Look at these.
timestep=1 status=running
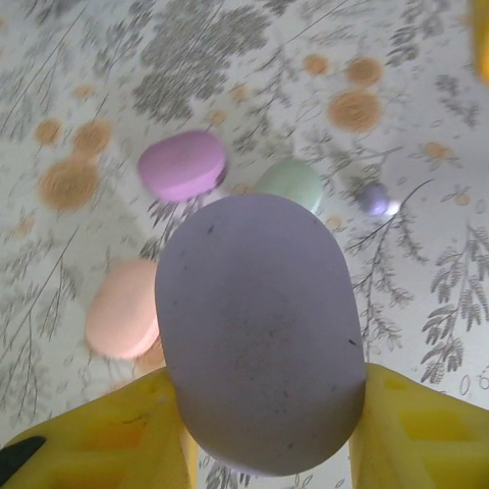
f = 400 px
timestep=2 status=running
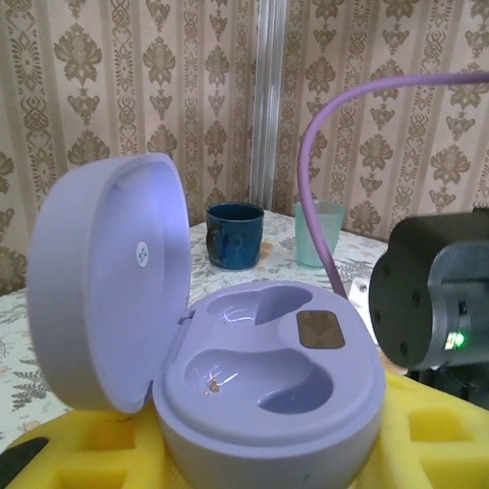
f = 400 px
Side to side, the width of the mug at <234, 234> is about 3.2 inches.
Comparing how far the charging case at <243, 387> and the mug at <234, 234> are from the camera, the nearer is the charging case.
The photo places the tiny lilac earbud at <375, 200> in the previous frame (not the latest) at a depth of 10.1 inches.
